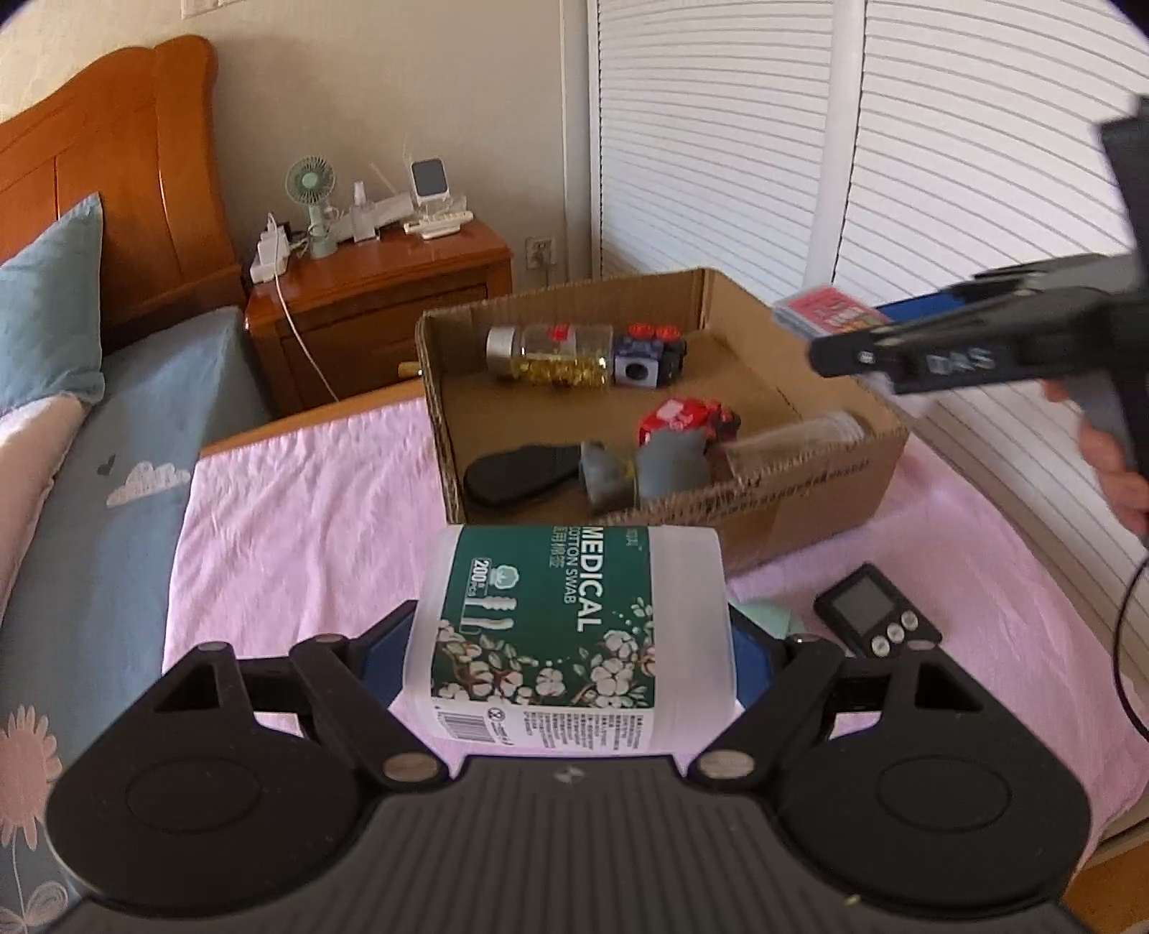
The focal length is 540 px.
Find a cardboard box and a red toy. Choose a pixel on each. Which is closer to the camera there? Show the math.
Cardboard box: pixel (744, 361), depth ≈ 41.1 cm
Red toy: pixel (676, 413), depth ≈ 31.4 cm
Compare the depths: 31.4 < 41.1
Closer to the camera: red toy
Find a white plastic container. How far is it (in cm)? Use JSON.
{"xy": [536, 627], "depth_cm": 11.9}
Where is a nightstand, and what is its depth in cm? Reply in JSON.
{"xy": [357, 303], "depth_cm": 79.6}
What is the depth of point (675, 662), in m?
0.114
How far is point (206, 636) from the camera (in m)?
0.258
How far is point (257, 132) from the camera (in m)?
0.795
